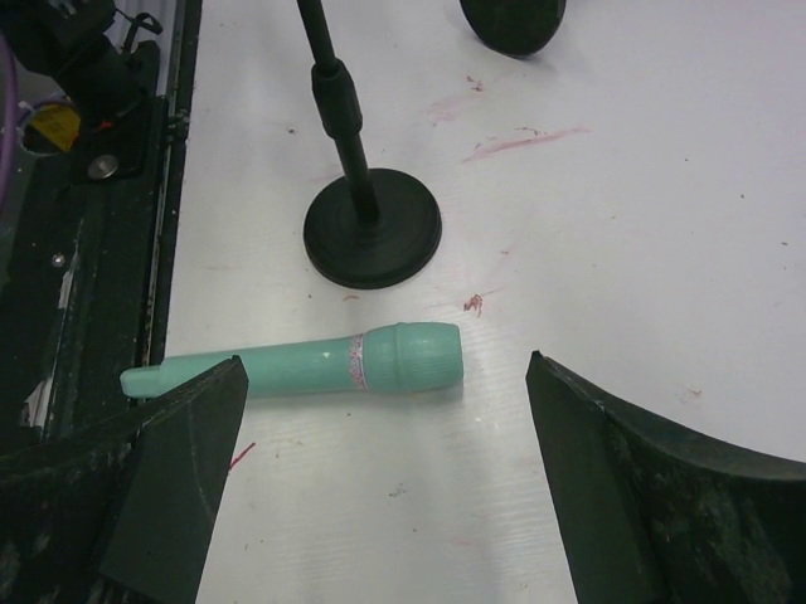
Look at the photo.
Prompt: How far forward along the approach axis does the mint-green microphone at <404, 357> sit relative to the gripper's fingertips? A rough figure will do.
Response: 0.09 m

